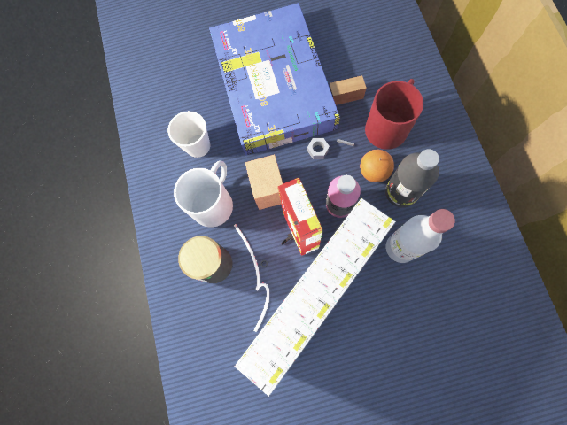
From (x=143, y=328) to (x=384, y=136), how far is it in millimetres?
1063

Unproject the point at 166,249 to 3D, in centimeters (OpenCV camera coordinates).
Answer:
(-23.3, 7.4, 75.9)

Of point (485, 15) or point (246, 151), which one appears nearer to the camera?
point (246, 151)

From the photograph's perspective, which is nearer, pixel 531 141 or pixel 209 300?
pixel 209 300

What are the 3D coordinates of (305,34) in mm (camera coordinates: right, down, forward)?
(46, -379, 804)

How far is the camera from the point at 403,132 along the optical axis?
2.350ft

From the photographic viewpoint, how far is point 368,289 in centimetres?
71.7

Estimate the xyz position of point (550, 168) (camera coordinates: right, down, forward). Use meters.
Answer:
(0.558, -0.092, 0.792)

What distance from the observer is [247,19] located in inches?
32.36

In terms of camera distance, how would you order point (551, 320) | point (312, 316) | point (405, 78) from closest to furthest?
point (312, 316) → point (551, 320) → point (405, 78)

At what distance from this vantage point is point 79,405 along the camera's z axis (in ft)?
4.188

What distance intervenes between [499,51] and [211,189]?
2.320 feet

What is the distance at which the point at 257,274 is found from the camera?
0.731 metres

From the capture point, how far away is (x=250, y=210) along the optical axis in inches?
30.31

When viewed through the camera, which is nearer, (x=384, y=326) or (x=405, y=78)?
(x=384, y=326)

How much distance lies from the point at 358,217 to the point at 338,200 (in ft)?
0.422

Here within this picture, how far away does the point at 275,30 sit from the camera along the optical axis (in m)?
0.810

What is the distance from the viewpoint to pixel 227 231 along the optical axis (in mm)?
761

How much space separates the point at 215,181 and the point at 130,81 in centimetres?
34.9

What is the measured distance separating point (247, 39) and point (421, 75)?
384mm

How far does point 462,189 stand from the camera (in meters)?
0.756

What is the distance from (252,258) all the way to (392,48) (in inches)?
21.93

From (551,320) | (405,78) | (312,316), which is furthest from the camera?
(405,78)
